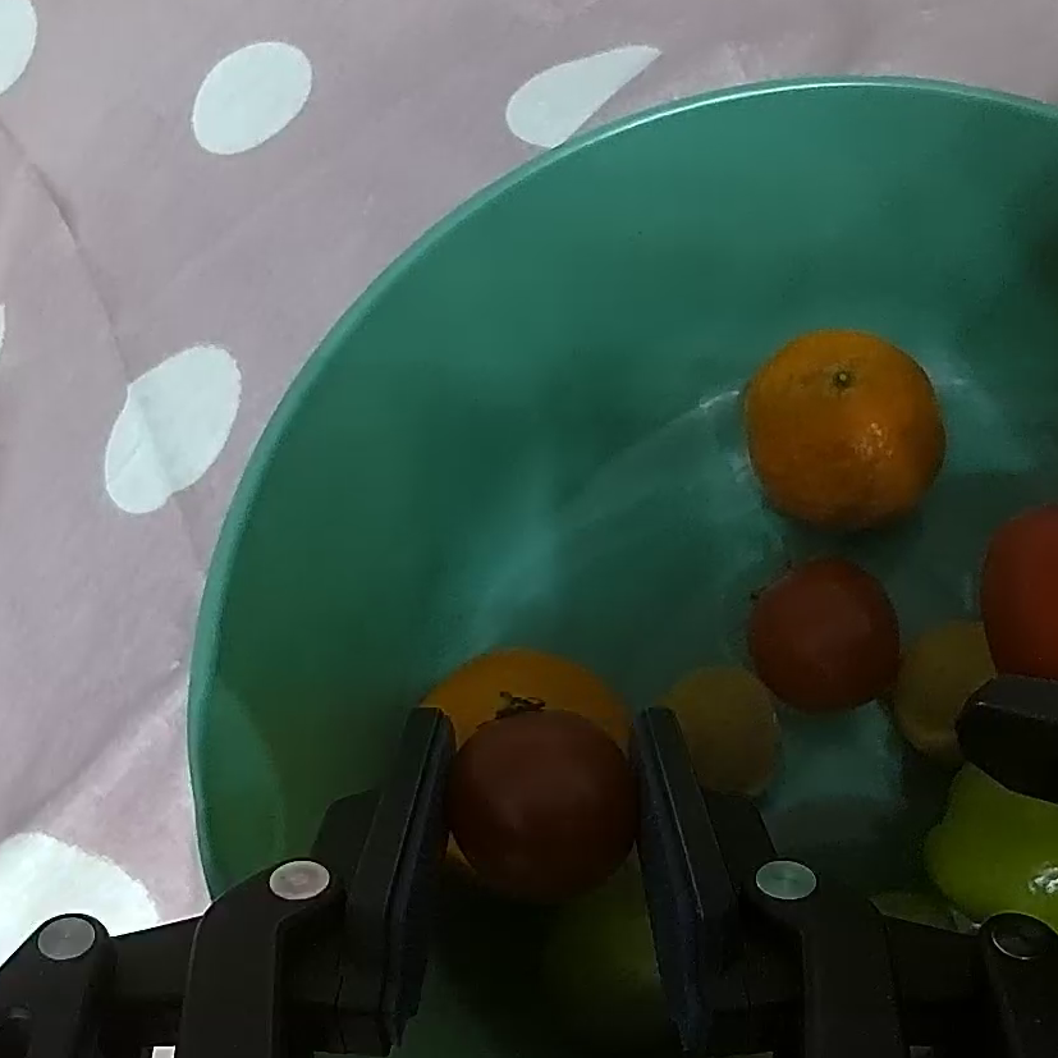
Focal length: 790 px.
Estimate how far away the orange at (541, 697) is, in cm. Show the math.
Real size ≈ 3.5 cm
Endpoints: (425, 696), (617, 698)
Size in pixels = sqrt((617 - 425)^2 + (698 - 696)^2) = 192 px
Depth = focal length * real size / size in pixels = 790 * 3.5 / 192 = 14.4 cm
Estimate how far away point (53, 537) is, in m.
0.258
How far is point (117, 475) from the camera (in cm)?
26.0
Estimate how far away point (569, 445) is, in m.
0.182
